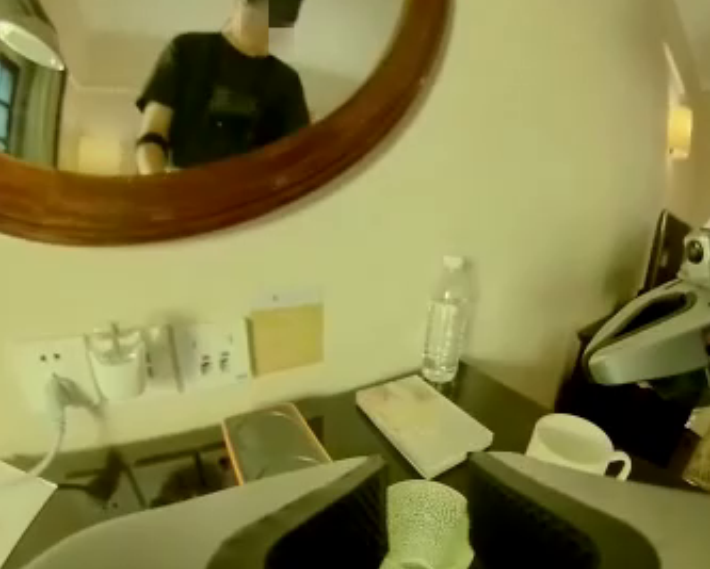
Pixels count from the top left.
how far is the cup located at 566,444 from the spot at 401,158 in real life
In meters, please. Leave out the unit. 0.442
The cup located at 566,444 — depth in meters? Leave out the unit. 0.271
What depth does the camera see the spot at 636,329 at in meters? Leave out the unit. 0.158
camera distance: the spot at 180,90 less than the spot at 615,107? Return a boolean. True
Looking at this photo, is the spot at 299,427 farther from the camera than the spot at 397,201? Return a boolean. False
